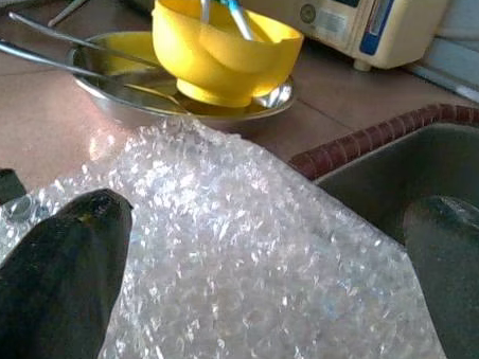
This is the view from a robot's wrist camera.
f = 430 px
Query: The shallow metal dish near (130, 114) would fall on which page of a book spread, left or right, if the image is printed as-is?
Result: Left
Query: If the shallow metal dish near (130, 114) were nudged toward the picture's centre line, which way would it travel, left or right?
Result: Right
